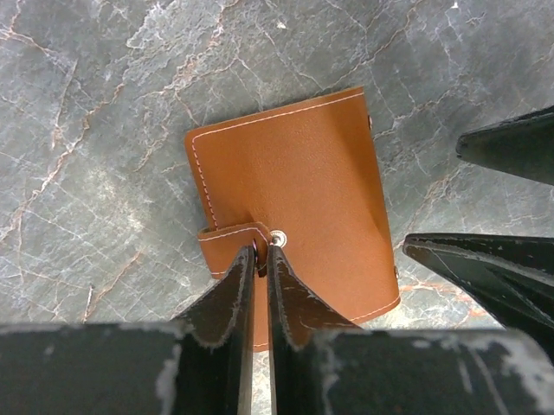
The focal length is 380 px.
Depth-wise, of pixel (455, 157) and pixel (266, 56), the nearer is pixel (266, 56).
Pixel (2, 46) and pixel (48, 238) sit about 0.076 m from each other.
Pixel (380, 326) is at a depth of 0.202 m.
